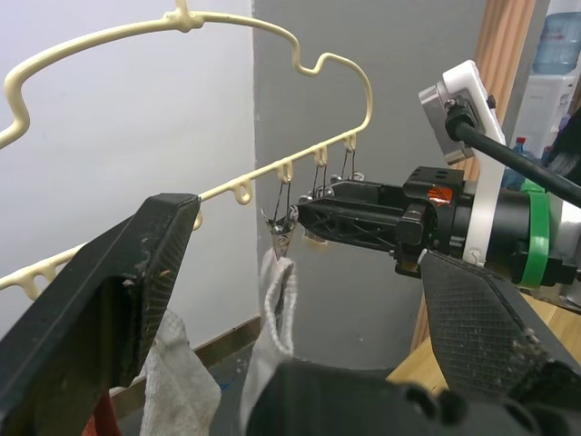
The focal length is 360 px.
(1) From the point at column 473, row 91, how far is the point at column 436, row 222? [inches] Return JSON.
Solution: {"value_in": 2.4}
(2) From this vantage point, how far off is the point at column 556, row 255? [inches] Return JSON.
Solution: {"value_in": 6.2}
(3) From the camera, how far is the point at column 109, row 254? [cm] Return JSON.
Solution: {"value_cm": 6.7}
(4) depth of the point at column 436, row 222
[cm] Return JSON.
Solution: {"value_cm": 17.6}
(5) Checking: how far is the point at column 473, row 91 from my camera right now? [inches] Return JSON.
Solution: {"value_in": 6.1}
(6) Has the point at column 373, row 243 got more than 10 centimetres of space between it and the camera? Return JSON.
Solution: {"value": true}
